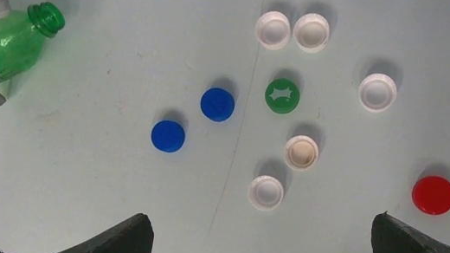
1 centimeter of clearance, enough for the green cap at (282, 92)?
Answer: No.
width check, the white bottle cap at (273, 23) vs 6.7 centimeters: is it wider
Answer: No.
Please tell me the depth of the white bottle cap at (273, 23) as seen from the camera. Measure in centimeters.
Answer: It's 33.7 centimeters away.
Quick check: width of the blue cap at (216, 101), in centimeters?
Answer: Around 3.1 centimeters, I'd say.
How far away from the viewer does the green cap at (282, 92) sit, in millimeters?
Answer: Its depth is about 327 millimeters.
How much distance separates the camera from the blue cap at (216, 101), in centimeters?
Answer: Its depth is about 34.3 centimeters.
